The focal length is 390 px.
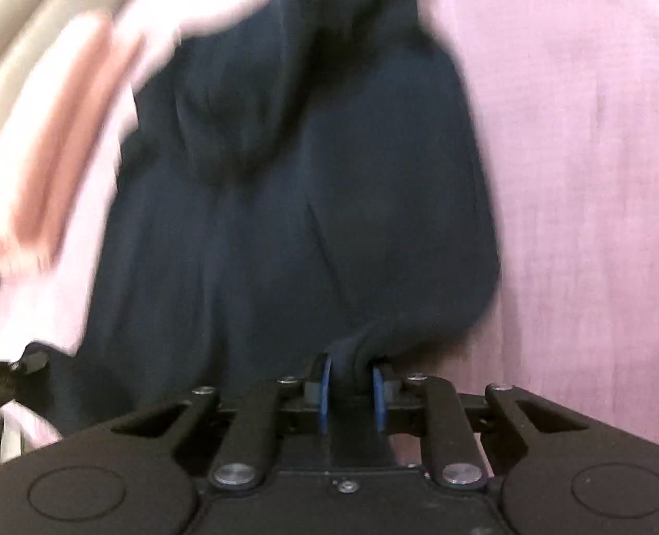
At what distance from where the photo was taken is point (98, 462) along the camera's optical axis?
0.054 m

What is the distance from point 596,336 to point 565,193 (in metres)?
0.092

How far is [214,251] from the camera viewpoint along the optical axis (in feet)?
1.056

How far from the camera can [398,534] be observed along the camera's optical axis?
0.046 meters

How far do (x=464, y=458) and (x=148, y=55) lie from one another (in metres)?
0.937

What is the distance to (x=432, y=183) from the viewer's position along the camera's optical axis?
23.7 cm

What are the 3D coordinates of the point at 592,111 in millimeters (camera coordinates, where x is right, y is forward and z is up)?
(182, 208, 110)

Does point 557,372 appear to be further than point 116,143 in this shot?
No

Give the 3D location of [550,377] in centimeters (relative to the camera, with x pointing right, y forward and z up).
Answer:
(12.3, 18.4, -6.2)

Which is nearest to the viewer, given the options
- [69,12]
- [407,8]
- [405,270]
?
[405,270]

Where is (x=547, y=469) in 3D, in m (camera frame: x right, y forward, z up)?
(0.037, 0.052, -0.035)

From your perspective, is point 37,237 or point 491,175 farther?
point 37,237

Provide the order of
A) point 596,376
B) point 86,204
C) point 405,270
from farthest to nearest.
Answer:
point 86,204, point 405,270, point 596,376

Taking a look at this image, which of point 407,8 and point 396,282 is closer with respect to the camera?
point 396,282

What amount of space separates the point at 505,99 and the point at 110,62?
0.895 meters

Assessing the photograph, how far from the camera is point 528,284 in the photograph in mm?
205

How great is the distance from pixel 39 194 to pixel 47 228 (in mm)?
76

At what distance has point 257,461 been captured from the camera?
0.202 ft

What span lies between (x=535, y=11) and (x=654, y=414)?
33.0 centimetres

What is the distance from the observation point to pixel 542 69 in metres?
0.236

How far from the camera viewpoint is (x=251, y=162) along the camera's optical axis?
331 mm

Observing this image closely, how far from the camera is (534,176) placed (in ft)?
0.725

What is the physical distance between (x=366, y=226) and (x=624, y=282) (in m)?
0.166
